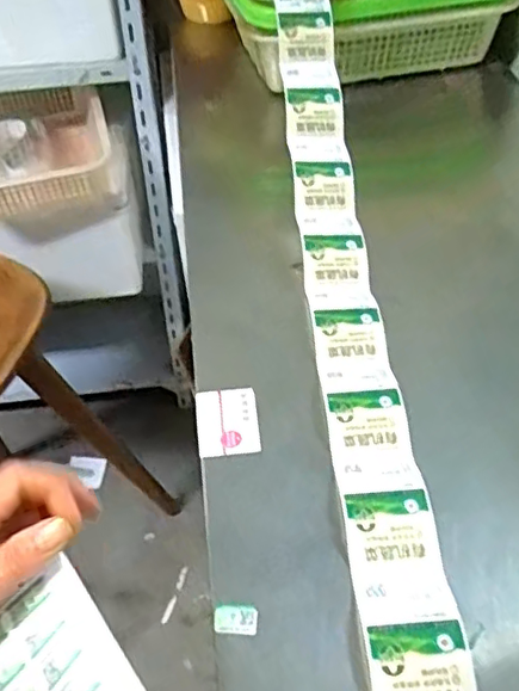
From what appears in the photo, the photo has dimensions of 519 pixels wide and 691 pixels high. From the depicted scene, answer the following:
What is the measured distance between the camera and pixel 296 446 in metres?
0.508

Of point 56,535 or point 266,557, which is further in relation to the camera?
point 266,557

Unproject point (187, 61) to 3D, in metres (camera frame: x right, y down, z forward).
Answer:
(-0.114, -0.452, 1.097)

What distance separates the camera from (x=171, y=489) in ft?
5.140

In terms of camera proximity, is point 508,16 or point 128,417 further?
point 128,417

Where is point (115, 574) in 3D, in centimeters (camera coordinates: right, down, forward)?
(-30.7, 48.7, 149.4)

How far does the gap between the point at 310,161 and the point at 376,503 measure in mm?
343

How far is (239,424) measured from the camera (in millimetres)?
530

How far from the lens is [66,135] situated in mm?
1229

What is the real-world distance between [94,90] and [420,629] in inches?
40.26

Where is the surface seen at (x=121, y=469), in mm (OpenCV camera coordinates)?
(-320, 286, 1614)

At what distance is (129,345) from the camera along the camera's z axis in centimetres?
170.7

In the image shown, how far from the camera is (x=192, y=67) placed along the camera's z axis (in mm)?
1108

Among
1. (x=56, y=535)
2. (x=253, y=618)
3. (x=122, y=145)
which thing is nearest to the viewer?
(x=56, y=535)

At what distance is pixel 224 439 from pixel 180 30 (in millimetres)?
746

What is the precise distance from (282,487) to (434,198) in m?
0.537

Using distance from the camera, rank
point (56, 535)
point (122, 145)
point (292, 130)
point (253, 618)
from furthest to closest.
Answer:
point (122, 145) → point (292, 130) → point (253, 618) → point (56, 535)

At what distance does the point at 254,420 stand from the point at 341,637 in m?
0.175

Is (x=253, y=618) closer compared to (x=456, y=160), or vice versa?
(x=253, y=618)

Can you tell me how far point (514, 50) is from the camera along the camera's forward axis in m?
0.878

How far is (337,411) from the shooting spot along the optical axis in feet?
1.709

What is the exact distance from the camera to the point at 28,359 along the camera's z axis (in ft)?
5.445

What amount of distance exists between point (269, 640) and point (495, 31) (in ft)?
2.490
